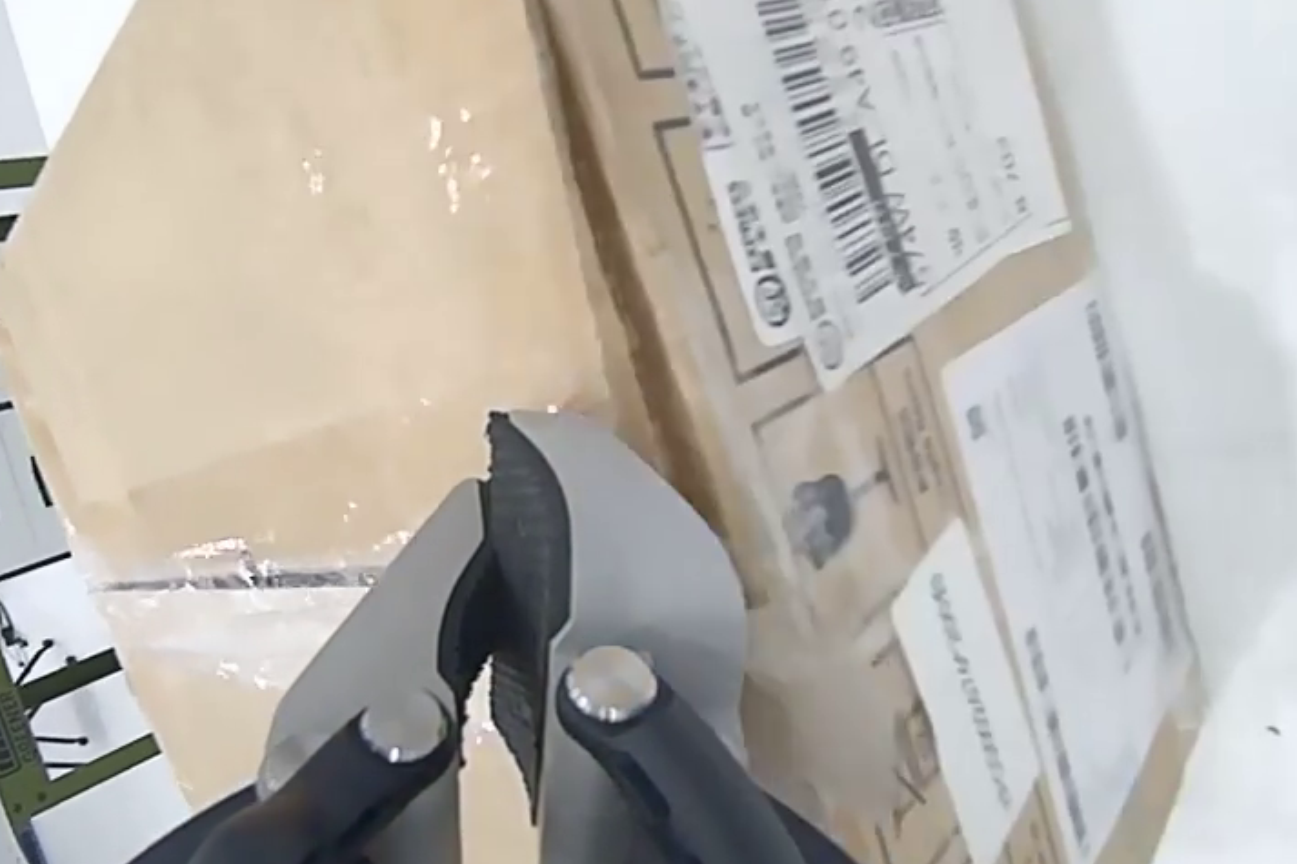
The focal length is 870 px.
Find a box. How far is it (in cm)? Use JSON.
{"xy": [575, 37], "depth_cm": 10.2}
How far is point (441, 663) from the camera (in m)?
0.096
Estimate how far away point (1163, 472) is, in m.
0.204
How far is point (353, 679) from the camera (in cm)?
9.3
